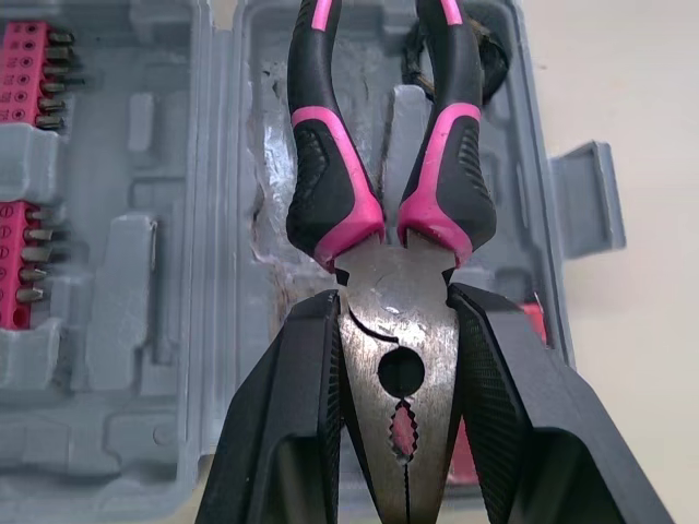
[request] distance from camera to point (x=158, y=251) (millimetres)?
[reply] 169 mm
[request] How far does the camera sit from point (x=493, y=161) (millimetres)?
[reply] 179 mm
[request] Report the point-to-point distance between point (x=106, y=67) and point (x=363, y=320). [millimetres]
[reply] 180 mm
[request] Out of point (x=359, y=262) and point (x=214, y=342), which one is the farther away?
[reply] point (x=214, y=342)
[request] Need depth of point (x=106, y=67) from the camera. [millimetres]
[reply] 186 mm
